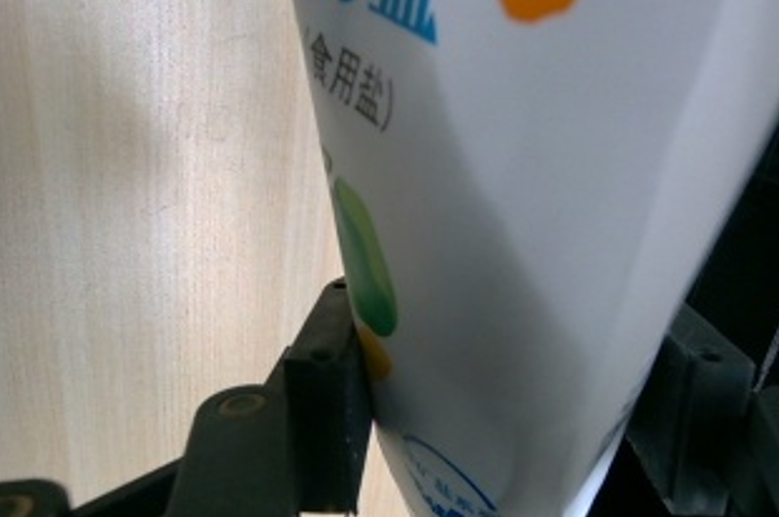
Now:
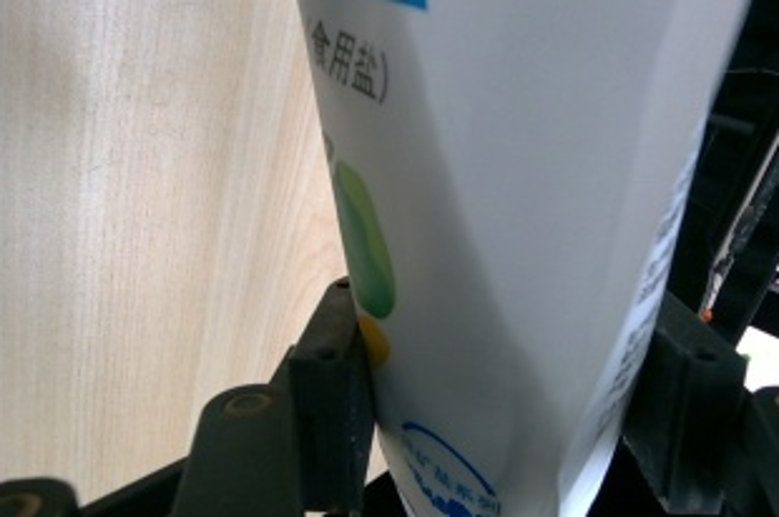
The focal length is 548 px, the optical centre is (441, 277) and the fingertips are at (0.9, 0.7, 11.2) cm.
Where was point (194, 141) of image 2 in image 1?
[254, 172]
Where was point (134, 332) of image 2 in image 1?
[212, 365]
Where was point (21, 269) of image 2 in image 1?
[103, 312]
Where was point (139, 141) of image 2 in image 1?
[201, 178]
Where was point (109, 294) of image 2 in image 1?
[186, 330]
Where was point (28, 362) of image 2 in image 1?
[117, 401]
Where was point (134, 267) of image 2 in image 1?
[207, 301]
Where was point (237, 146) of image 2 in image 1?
[295, 172]
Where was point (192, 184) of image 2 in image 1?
[255, 214]
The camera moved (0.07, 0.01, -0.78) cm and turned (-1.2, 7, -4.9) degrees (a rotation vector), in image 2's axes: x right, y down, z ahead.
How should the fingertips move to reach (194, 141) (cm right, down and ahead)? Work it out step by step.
Same point in image 1: (254, 172)
Lens distortion: small
Without the rotation = (254, 172) rotated by (1.2, -7, 4.9) degrees = (186, 135)
Disparity in x = 186 - 194 = -8 px, too small to triangulate
Estimated depth ~ 19.4 cm
Right of the camera = (x - centre x) * depth / focal length = (194 - 441) * 19.4 / 548 = -8.7 cm
Down from the camera = (y - centre y) * depth / focal length = (141 - 277) * 19.4 / 548 = -4.8 cm
From the fingertips = (right, down, depth) - fingertips = (-8.7, -4.8, 19.4) - (0.9, 0.7, 11.2) = (-9.6, -5.5, 8.2) cm
If I closed now, would that point be between the fingertips? no
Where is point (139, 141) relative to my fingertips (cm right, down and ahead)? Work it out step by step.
Same point in image 1: (201, 178)
Lens distortion: small, but there's too little parallax to triangulate reliably
Estimated depth ~ 17.8 cm
Right of the camera = (x - centre x) * depth / focal length = (139 - 441) * 17.8 / 548 = -9.8 cm
Down from the camera = (y - centre y) * depth / focal length = (141 - 277) * 17.8 / 548 = -4.4 cm
From the fingertips = (right, down, depth) - fingertips = (-9.8, -4.4, 17.8) - (0.9, 0.7, 11.2) = (-10.7, -5.1, 6.6) cm
If I closed now, would that point be between the fingertips? no
